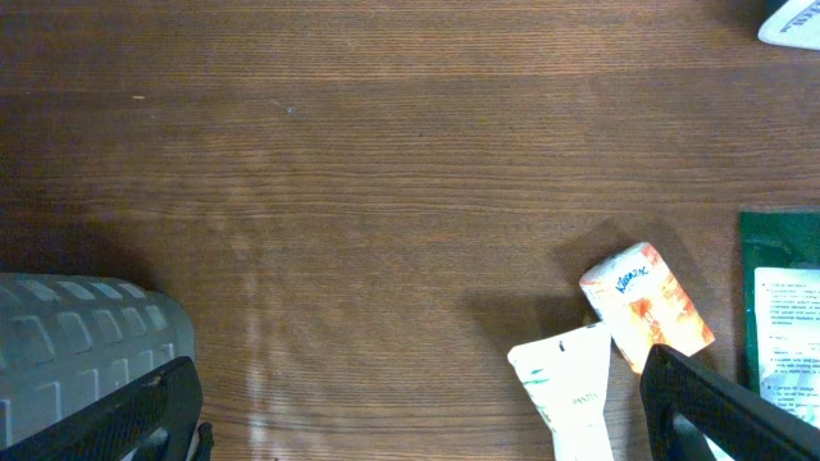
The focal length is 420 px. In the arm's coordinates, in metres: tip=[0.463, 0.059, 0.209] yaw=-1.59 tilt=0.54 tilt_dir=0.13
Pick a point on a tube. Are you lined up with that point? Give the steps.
Tube: at (561, 363)
Going straight down, the gripper lands at: (434, 300)
Offset right in the picture ≈ 0.083 m
Offset up in the picture ≈ -0.034 m
Picture right, in the arm's axes = (cos(yaw), sin(yaw)) = (cos(-1.59), sin(-1.59)) = (-0.019, -1.000)
Picture up, in the arm's axes = (-sin(yaw), cos(yaw)) = (1.000, -0.019)
Move = offset right * picture right + offset up * picture up = 0.083 * (-0.019, -1.000) + (-0.034) * (1.000, -0.019) = (-0.036, -0.082) m
New position = tip + move = (0.463, 0.059) + (-0.036, -0.082) = (0.427, -0.023) m
Distance to move = sqrt((-0.036)^2 + (-0.082)^2) = 0.090 m
Lined up (within 0.02 m)? 0.090 >= 0.02, so no
